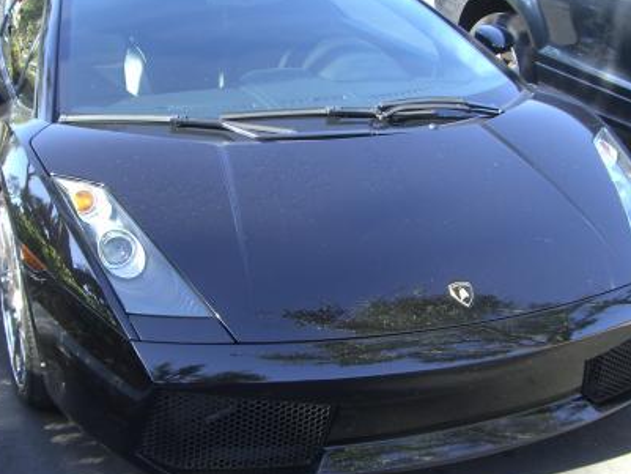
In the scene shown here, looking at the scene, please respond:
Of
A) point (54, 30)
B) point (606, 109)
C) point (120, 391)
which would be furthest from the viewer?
point (606, 109)

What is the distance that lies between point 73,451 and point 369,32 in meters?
2.02

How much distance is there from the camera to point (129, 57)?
387cm

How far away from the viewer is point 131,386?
9.01 ft

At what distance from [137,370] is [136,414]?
0.13 m

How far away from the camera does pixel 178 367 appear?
8.85 ft

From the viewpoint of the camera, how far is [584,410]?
3.03 metres

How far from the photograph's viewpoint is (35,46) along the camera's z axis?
4049mm

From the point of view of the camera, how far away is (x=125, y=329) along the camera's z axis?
9.10 ft

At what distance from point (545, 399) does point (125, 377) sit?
1.15 metres

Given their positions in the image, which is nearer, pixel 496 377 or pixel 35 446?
pixel 496 377

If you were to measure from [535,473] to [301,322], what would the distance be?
0.94 metres

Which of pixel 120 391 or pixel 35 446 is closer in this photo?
pixel 120 391

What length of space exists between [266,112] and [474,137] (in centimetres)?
71

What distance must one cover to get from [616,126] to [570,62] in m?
0.43

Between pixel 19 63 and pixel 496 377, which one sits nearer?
pixel 496 377

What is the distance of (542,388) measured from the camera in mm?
2918

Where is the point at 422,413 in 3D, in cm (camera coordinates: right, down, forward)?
(28, 46, 278)

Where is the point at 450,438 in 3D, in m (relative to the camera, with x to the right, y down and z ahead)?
(0.36, 0.54, 2.85)

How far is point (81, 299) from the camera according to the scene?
9.54 ft

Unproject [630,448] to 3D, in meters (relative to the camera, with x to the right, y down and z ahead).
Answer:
(0.98, 0.66, 3.31)

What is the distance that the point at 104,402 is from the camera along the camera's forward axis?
2.84m

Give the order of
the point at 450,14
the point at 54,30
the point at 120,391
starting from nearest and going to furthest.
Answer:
the point at 120,391
the point at 54,30
the point at 450,14
